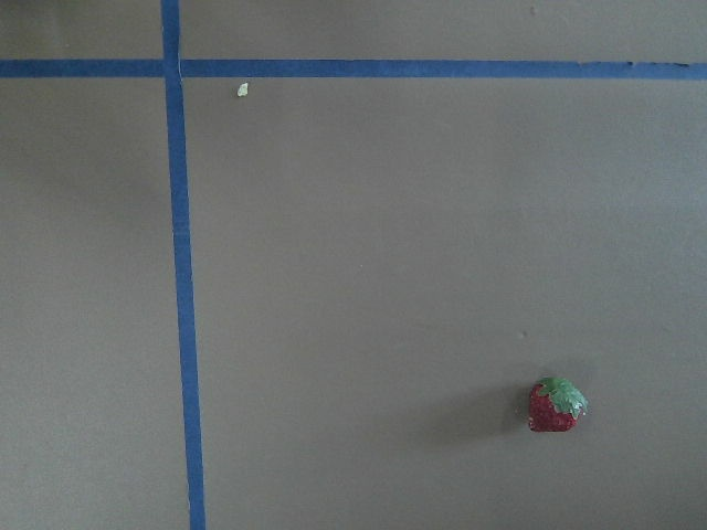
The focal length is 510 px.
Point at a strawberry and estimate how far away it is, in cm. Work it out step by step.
Position in the image: (558, 403)
Edges: (529, 404), (587, 404)
Size in the image = 587 - 529 = 58 px
True size ≈ 3.3 cm
Depth = focal length × true size / size in the image = 510 × 3.3 / 58 = 29.0 cm
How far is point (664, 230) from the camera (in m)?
0.316
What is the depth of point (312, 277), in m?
0.306
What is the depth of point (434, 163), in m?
0.301
